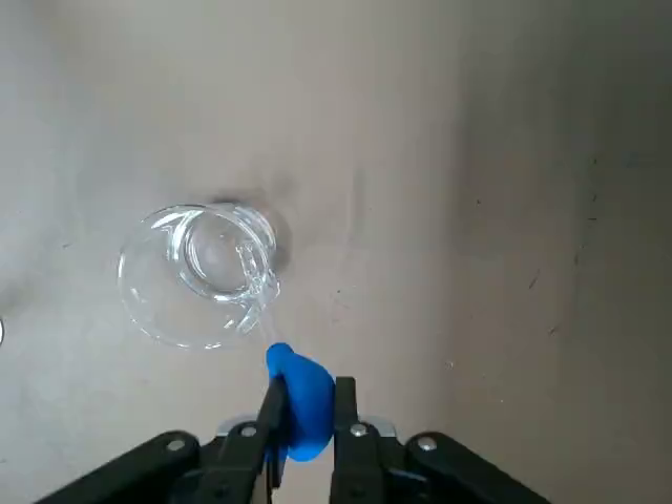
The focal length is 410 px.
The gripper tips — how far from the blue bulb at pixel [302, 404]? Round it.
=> Close to 2 cm.
